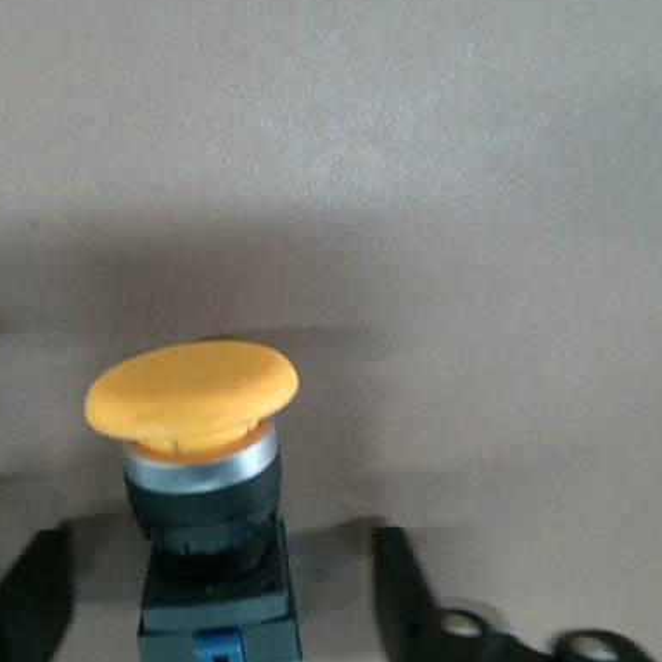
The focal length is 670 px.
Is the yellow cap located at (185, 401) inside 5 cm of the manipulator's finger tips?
no
